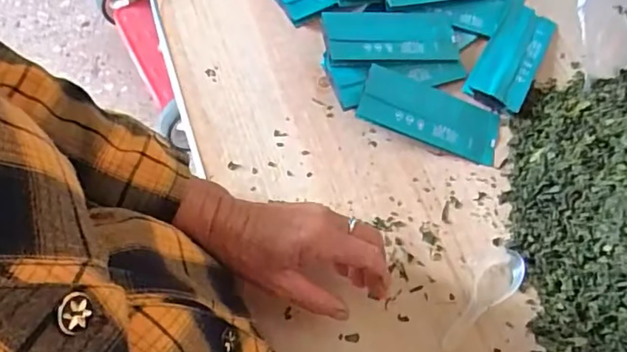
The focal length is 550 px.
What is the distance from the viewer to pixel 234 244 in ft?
1.250

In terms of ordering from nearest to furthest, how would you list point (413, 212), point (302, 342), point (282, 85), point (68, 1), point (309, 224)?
point (309, 224)
point (302, 342)
point (413, 212)
point (282, 85)
point (68, 1)

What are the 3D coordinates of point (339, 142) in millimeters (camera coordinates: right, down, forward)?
(25, -31, 517)

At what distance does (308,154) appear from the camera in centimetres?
51.0

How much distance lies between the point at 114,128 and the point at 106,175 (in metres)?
0.035

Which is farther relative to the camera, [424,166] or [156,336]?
[424,166]

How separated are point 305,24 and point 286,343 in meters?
0.317

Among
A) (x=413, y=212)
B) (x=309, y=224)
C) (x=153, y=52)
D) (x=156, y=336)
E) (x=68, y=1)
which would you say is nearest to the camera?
(x=156, y=336)

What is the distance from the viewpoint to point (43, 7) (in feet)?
5.075

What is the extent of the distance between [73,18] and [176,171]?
1.321m

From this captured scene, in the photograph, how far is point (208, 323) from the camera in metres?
0.302

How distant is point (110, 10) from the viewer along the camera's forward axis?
4.474 ft

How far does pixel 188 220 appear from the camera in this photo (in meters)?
0.376

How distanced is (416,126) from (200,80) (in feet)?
0.699

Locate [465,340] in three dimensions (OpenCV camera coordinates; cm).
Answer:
(12.1, 13.1, 44.1)

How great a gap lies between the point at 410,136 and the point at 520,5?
0.702 ft

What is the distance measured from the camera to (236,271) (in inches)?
15.31

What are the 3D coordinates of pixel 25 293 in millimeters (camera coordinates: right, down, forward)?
(-97, 40, 186)

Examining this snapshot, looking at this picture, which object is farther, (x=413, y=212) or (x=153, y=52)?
(x=153, y=52)

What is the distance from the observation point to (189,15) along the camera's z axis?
0.576m

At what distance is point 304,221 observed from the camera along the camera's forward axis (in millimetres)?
380

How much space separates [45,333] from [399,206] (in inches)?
13.61

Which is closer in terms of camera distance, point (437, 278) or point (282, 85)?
point (437, 278)
